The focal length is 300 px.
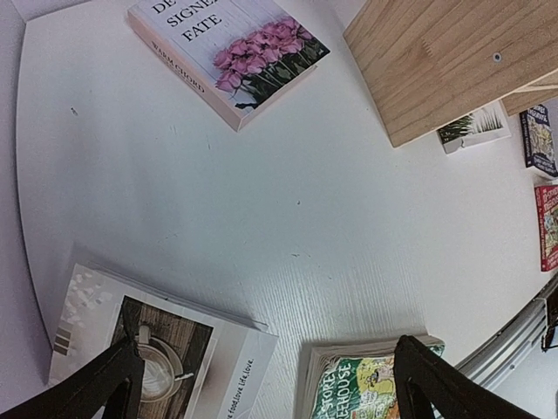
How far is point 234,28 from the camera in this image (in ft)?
1.045

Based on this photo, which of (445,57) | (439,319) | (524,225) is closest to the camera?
(445,57)

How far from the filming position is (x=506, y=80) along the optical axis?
199mm

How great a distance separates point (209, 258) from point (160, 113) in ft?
0.591

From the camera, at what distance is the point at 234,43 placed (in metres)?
0.316

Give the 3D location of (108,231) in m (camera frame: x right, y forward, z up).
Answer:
(-0.182, 0.298, -0.030)

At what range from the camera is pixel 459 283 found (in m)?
0.401

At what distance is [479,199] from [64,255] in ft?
2.055

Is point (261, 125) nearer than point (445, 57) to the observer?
No

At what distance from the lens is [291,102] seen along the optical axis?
1.207 ft

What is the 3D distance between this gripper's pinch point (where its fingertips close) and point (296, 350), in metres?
0.268

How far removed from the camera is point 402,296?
1.220 feet

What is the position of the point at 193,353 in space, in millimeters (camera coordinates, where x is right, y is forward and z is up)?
(-78, 264, -148)

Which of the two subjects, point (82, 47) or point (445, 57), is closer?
point (445, 57)

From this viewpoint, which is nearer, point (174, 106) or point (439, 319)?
point (174, 106)

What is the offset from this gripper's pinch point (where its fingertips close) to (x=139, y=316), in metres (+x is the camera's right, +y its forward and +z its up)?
(-0.128, 0.165, -0.057)

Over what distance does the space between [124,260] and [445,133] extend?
0.489 meters

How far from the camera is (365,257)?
1.197 ft

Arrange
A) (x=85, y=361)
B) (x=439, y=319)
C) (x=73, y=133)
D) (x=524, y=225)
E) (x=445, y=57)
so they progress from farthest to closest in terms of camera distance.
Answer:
(x=524, y=225), (x=439, y=319), (x=73, y=133), (x=445, y=57), (x=85, y=361)

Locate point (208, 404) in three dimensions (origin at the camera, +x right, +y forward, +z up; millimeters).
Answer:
(-65, 259, -209)

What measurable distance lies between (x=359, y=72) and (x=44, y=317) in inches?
21.22

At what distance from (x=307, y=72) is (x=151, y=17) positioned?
210 mm

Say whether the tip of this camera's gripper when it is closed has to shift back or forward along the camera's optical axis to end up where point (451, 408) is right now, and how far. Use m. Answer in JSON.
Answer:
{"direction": "back", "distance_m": 0.038}

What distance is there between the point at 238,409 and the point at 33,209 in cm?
32.9

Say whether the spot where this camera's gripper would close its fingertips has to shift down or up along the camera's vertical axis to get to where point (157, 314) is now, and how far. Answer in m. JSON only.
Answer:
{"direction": "down", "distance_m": 0.055}

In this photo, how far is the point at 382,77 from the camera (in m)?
0.366

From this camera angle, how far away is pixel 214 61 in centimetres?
30.8
